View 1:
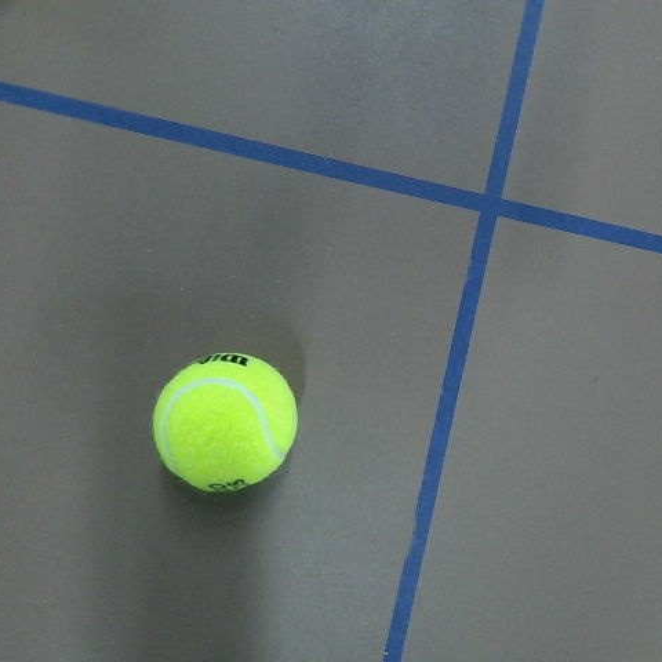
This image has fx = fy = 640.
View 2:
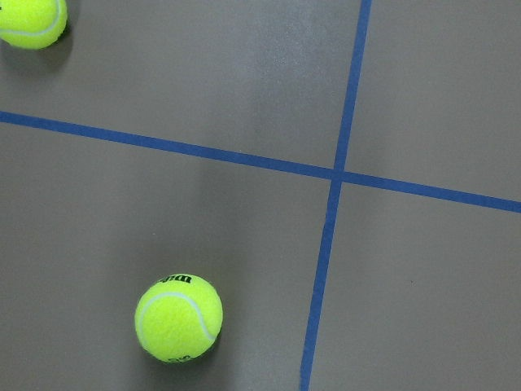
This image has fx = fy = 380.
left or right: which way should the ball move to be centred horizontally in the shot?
Right
